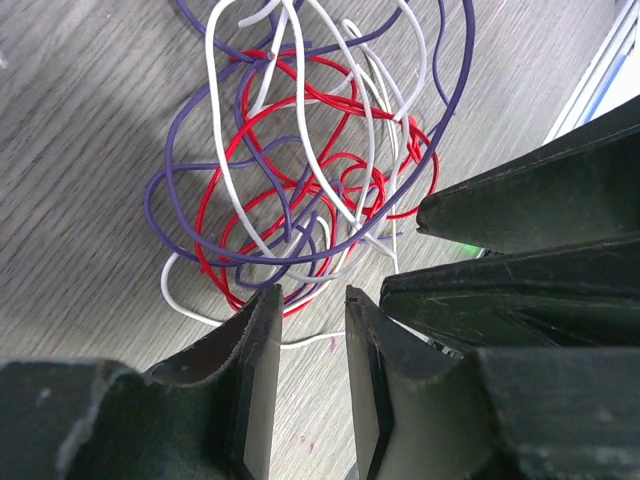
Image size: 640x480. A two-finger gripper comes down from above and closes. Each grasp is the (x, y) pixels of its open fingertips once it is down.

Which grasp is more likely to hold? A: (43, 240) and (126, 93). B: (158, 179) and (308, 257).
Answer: B

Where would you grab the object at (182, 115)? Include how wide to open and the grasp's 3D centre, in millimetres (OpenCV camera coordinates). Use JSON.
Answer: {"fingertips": [[206, 281], [248, 187]], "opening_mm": 34, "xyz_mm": [-31, -2, 130]}

